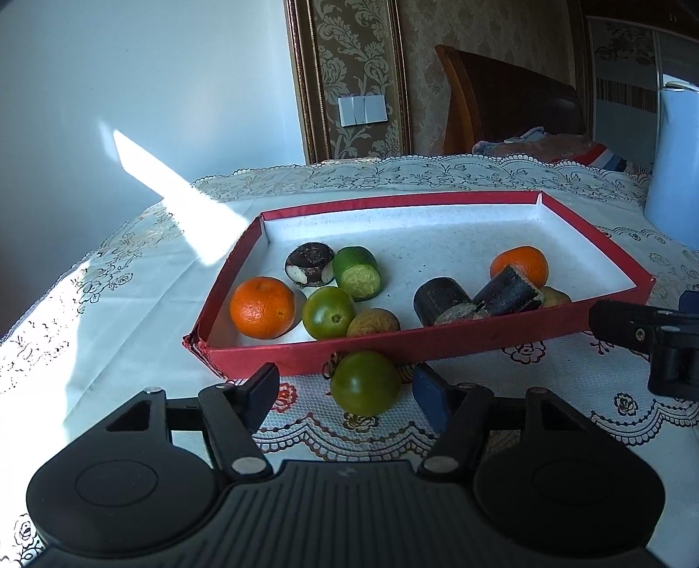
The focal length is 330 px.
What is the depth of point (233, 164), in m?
0.81
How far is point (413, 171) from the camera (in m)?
0.53
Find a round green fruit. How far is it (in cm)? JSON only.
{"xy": [364, 383], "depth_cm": 14.4}
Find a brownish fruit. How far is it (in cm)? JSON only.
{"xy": [372, 322], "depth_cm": 17.8}
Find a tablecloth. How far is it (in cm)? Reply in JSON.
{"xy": [130, 297], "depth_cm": 27.7}
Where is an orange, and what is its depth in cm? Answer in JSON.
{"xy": [261, 307], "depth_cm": 19.3}
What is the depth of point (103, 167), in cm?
61.2
